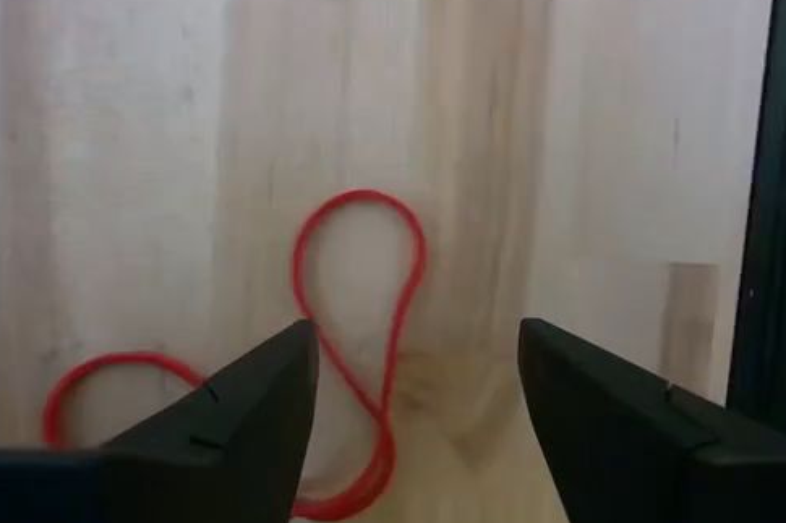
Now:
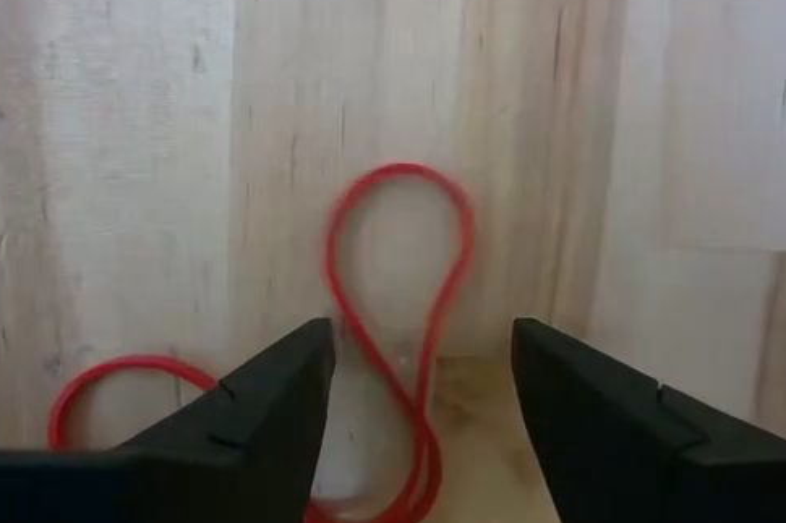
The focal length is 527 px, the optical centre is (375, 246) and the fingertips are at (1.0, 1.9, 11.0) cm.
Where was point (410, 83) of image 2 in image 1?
[372, 119]
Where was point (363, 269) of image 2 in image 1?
[327, 279]
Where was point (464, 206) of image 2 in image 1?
[416, 226]
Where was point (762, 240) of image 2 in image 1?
[660, 254]
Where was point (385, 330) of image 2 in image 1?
[345, 331]
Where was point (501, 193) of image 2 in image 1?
[447, 215]
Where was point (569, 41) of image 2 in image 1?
[503, 85]
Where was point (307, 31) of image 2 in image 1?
[284, 73]
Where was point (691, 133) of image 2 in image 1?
[601, 164]
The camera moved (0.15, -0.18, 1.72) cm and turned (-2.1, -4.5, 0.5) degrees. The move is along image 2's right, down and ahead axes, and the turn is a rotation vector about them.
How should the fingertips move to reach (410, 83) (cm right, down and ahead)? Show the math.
Same point in image 1: (372, 119)
Lens distortion: small
Corrected for the turn = (372, 119) rotated by (2.1, 4.5, -0.5) degrees = (412, 98)
Disparity in y = 98 - 83 = 15 px
Pixels from centre = 98 - 246 = -148 px
Depth = (focal length · move down - pixels from centre · move ahead) / disparity = (527 · (-0.18) - (-148) · 1.72) / 15 = (-94.86 - (-254.56)) / 15 = 159.7 / 15 = 10.6 cm
Right of the camera = (x - centre x) · depth / focal length = (410 - 375) · 10.6 / 527 = 0.7 cm
Down from the camera = (y - centre y) · depth / focal length = (83 - 246) · 10.6 / 527 = -3.3 cm
From the fingertips = (right, down, depth) - fingertips = (0.7, -3.3, 10.6) - (1.0, 1.9, 11.0) = (-0.3, -5.2, -0.4) cm
Between the fingers? no
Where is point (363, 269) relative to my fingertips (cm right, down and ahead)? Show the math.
Same point in image 1: (327, 279)
Lens distortion: small
Corrected for the turn = (327, 279) rotated by (2.1, 4.5, -0.5) degrees = (369, 260)
Disparity in y = 260 - 269 = -9 px, too small to triangulate
Depth by eye ≈ 10.3 cm
Right of the camera = (x - centre x) · depth / focal length = (363 - 375) · 10.3 / 527 = -0.2 cm
Down from the camera = (y - centre y) · depth / focal length = (269 - 246) · 10.3 / 527 = 0.4 cm
From the fingertips = (right, down, depth) - fingertips = (-0.2, 0.4, 10.3) - (1.0, 1.9, 11.0) = (-1.2, -1.5, -0.7) cm
Between the fingers? maybe
